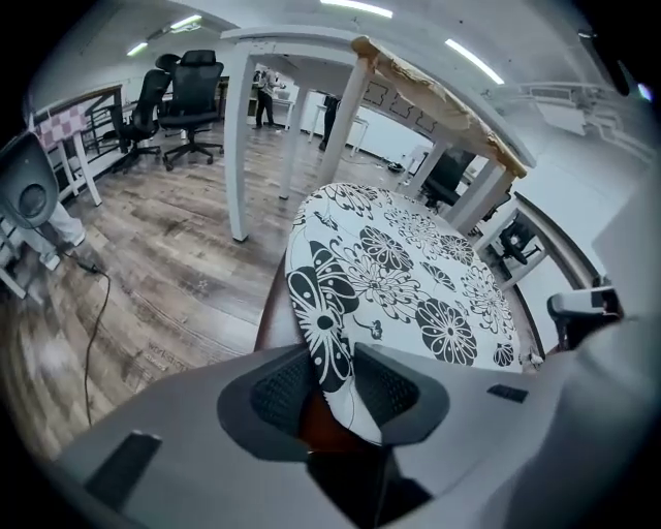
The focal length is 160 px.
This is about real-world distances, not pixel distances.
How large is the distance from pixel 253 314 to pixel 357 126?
4.460 metres

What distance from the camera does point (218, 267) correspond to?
555 mm

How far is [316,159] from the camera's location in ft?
6.196

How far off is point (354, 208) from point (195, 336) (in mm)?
589

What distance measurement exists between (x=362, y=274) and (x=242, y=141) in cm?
55.0

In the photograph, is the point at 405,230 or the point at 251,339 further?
the point at 251,339

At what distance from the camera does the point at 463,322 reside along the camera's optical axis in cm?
15.4

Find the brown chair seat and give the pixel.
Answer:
(271, 315)

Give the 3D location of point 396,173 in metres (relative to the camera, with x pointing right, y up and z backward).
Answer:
(1.467, 2.167, -3.172)

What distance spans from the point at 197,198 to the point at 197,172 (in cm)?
50.1

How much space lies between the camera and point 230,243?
0.643m

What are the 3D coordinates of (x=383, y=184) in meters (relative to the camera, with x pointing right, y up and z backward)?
(0.748, 1.206, -2.087)

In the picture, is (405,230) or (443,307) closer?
(443,307)

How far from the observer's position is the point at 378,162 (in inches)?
129.60

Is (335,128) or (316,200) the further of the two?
(335,128)

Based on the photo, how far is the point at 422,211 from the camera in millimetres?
293

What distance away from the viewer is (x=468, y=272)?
0.242 m

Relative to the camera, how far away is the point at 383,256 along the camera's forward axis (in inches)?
6.49
